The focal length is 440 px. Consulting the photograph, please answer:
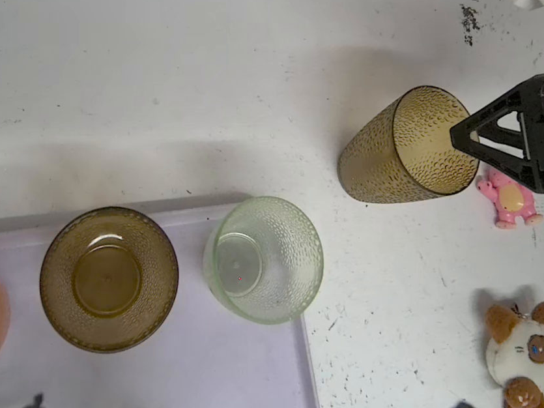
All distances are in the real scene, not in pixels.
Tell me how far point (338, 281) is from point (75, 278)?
20.9 cm

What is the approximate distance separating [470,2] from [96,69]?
414mm

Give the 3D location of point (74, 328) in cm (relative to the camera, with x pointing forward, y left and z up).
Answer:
(23.9, 10.9, -6.3)

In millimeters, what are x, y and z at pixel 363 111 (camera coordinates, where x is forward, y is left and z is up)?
(421, -86, 84)

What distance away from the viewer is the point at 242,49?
1.260 feet

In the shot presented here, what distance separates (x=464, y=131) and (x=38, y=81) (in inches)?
12.41

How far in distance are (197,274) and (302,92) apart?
7.08 inches

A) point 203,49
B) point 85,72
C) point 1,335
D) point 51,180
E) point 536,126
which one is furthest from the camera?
point 203,49

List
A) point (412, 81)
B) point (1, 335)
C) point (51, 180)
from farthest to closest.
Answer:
point (412, 81) → point (51, 180) → point (1, 335)

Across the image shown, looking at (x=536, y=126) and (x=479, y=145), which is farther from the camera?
(x=479, y=145)

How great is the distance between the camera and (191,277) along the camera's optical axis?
0.334 m

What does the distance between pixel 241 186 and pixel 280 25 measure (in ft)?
0.496

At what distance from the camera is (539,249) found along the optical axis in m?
0.472

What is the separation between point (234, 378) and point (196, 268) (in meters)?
0.081

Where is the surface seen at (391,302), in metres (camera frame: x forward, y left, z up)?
(0.398, -0.102, -0.078)

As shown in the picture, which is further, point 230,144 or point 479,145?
point 230,144

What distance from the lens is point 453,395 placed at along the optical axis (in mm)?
405

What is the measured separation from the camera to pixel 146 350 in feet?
1.032

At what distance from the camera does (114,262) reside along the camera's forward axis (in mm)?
313

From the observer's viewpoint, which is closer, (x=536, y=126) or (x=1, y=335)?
(x=1, y=335)

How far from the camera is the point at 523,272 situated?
0.459m

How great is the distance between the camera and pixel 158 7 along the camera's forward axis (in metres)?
0.362

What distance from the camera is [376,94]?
430 mm
